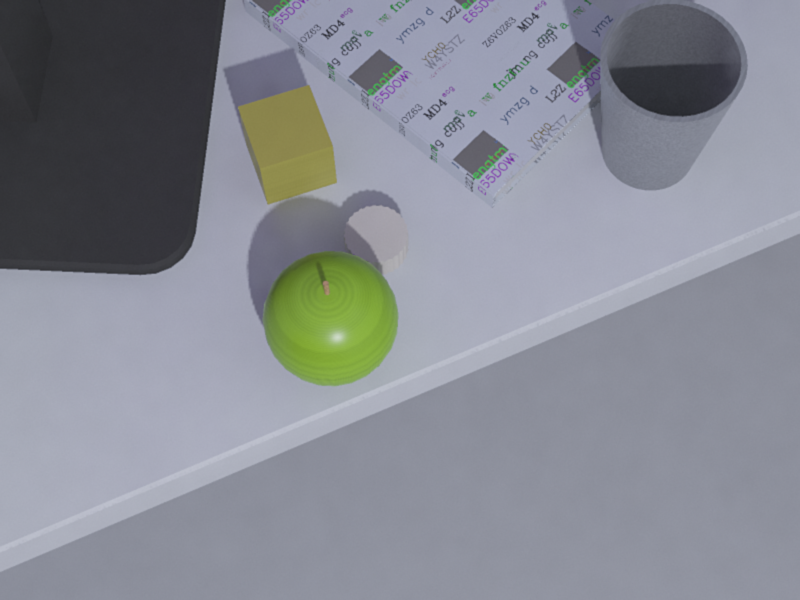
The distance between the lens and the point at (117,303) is 71.9 centimetres.
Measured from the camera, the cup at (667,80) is 73.3 centimetres away.
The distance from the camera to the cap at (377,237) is 71.5 centimetres.
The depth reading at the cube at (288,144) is 71.1 centimetres.
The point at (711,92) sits 71.2 centimetres from the camera.
